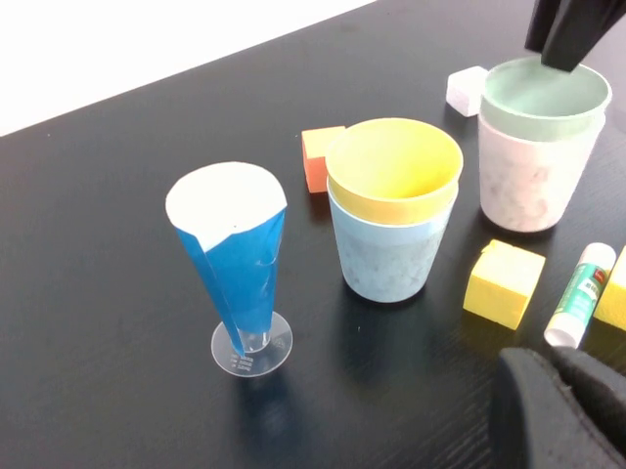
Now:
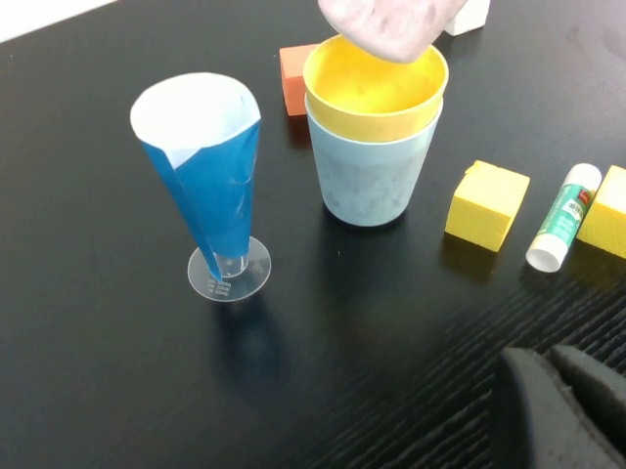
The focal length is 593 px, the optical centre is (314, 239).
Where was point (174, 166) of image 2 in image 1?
[205, 250]
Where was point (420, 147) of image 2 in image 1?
[437, 229]
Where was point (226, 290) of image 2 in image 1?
[248, 365]
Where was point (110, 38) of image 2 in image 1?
[142, 119]
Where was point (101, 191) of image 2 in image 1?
[130, 265]
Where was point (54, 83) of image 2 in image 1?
[88, 162]
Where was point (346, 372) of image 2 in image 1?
[367, 452]
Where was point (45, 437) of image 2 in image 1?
out of view
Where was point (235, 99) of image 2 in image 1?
[263, 187]
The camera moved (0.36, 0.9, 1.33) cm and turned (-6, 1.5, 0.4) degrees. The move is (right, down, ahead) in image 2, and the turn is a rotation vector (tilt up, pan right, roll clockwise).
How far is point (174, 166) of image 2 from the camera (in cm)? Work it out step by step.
Match in image 1: (205, 250)
Lens distortion: small
With the camera's turn undone = (205, 250) rotated by (6, -1.5, -0.4) degrees = (188, 188)
Disparity in y = 188 - 166 = 22 px
Pixels from centre = 188 - 239 = -51 px
Depth = (focal length * move down - pixels from centre * move ahead) / disparity = (593 * 0.9 - (-51) * 1.33) / 22 = (533.7 - (-67.83)) / 22 = 601.53 / 22 = 27.3 cm
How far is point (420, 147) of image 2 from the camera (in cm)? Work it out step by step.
Match in image 1: (437, 229)
Lens distortion: small
With the camera's turn undone = (437, 229) rotated by (6, -1.5, -0.4) degrees = (421, 166)
Disparity in y = 166 - 147 = 19 px
Pixels from centre = 166 - 239 = -73 px
Depth = (focal length * move down - pixels from centre * move ahead) / disparity = (593 * 0.9 - (-73) * 1.33) / 19 = (533.7 - (-97.09)) / 19 = 630.79 / 19 = 33.2 cm
